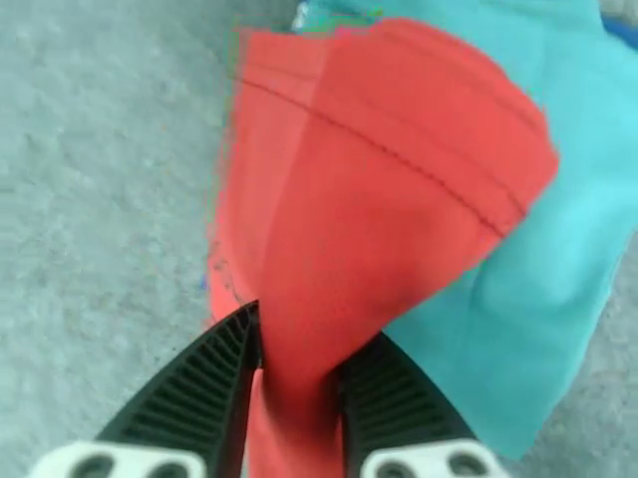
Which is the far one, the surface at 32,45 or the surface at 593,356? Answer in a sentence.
Of the surface at 32,45 and the surface at 593,356, the one with the larger depth is the surface at 32,45.
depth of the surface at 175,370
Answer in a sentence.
The surface at 175,370 is at a depth of 9.8 cm.
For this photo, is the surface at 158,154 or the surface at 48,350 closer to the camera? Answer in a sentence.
The surface at 158,154 and the surface at 48,350 differ in depth, and the closer of them is the surface at 158,154.
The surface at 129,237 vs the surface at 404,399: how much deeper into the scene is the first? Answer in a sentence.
Behind the surface at 404,399, at a greater camera distance, sits the surface at 129,237, by 16.1 cm.
